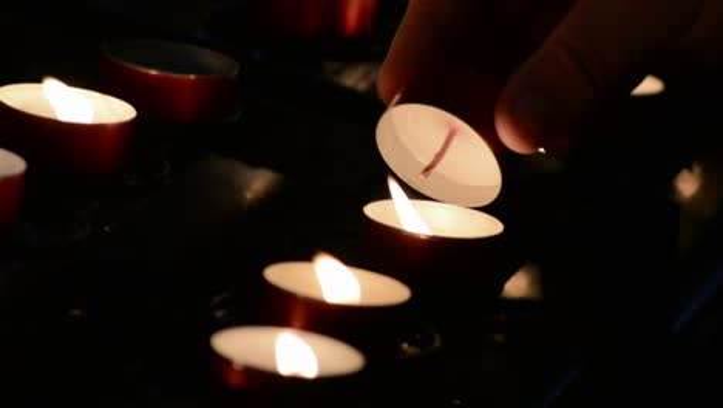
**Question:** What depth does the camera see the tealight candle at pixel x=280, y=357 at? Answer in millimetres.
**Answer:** 491

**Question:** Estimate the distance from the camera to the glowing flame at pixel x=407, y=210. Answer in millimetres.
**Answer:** 588

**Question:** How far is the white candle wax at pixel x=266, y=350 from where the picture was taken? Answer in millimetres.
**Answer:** 498

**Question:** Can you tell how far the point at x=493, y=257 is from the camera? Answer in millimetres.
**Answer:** 574

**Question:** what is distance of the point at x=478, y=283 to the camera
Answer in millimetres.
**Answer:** 572

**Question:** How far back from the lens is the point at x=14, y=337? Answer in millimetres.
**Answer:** 511

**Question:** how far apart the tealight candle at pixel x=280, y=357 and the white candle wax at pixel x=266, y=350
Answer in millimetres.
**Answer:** 9

